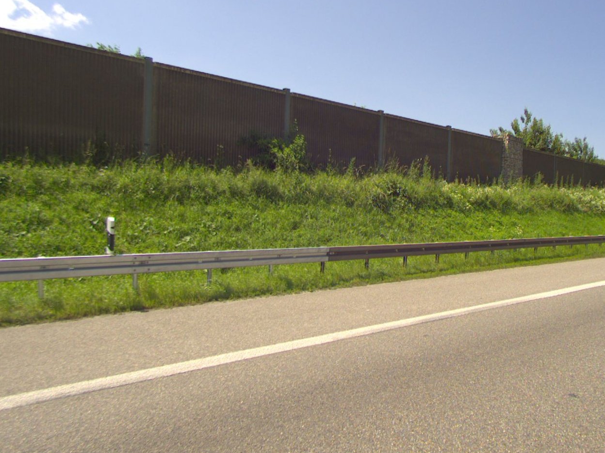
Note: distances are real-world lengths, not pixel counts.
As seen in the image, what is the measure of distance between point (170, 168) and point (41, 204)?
3.32 m

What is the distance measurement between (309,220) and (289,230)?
0.88 metres

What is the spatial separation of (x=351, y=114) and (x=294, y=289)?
11.9 meters

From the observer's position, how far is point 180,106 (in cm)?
1536

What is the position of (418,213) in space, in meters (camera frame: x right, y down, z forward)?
(4.47, -0.48, 18.06)

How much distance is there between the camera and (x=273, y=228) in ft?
45.1

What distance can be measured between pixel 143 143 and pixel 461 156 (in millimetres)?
16026

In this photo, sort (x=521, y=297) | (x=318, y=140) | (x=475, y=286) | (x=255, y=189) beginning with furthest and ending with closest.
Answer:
(x=318, y=140), (x=255, y=189), (x=475, y=286), (x=521, y=297)

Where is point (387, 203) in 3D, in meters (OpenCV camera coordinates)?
(3.18, -0.81, 17.67)

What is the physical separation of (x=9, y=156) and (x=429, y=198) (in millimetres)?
13993

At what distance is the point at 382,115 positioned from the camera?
2075cm

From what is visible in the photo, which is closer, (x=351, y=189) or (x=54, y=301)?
(x=54, y=301)

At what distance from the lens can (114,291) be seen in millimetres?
8164

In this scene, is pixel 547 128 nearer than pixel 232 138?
No

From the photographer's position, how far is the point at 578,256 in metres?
16.1

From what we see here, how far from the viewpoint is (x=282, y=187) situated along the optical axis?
15.3 m

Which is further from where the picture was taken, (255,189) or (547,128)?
(547,128)

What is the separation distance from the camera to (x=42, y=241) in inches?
408

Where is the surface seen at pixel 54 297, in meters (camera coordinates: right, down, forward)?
(-3.71, 1.02, 7.70)

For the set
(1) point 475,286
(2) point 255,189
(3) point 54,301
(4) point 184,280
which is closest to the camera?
(3) point 54,301

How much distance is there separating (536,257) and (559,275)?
3780 mm

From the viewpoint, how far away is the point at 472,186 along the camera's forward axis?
21247 millimetres

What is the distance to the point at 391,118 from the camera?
68.7 feet
